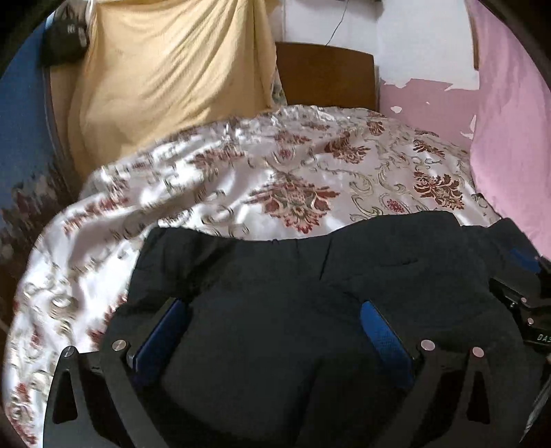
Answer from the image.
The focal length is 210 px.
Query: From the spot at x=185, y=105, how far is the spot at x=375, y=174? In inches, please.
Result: 32.7
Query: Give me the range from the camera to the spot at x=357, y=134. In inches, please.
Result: 25.5
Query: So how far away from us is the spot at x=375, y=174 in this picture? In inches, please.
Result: 17.7
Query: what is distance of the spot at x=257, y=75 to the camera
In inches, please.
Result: 39.7
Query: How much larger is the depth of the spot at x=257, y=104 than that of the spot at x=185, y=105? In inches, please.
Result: 12.9
